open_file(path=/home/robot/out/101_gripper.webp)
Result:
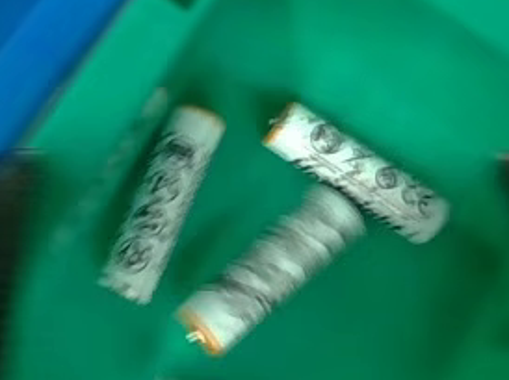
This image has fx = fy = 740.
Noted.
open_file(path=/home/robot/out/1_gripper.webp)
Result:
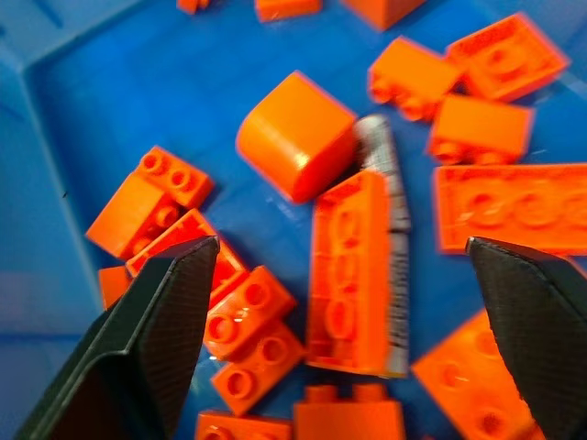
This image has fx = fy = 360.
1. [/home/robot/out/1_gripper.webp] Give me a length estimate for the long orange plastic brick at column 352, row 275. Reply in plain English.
around 6.6cm
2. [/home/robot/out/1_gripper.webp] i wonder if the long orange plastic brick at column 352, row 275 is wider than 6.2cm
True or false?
false
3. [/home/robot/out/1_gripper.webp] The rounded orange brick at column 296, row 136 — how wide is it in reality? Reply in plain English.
Maybe 4.0cm.
